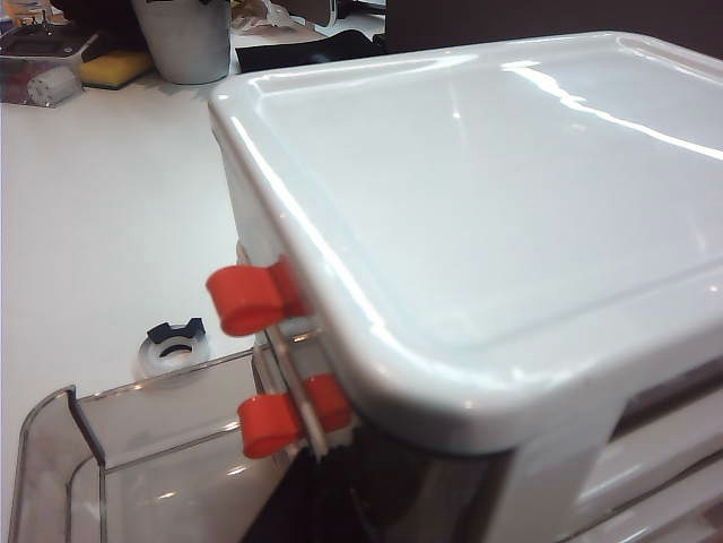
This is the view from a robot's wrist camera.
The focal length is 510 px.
Does the drawer at (x=475, y=204) appear on the left or right relative to the tool tip?
Right
From this vantage point, how far off is the drawer at (x=475, y=204)? Round it. Write numbers in words.
Four inches
